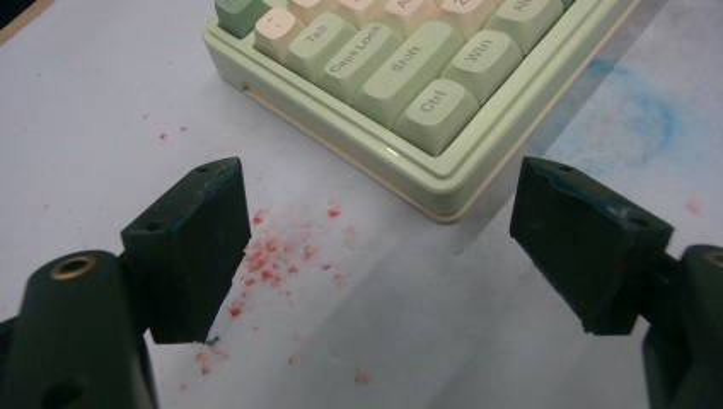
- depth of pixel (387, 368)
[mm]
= 111
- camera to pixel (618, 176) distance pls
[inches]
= 5
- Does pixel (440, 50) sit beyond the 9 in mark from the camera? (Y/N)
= N
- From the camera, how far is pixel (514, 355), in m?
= 0.10
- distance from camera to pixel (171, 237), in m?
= 0.07
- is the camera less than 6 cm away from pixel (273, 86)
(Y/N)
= N
